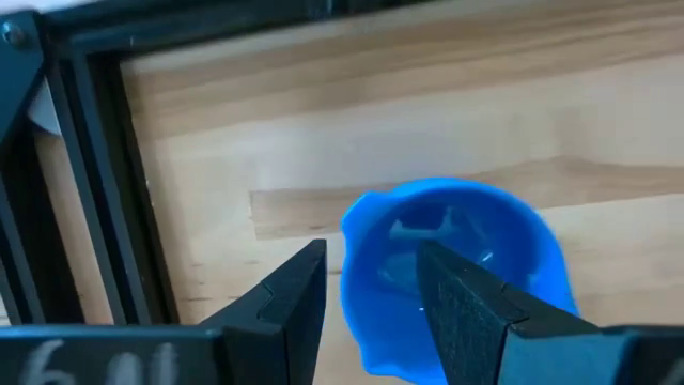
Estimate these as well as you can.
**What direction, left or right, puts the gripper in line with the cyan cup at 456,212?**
right

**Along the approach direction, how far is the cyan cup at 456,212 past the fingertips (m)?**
approx. 0.025 meters

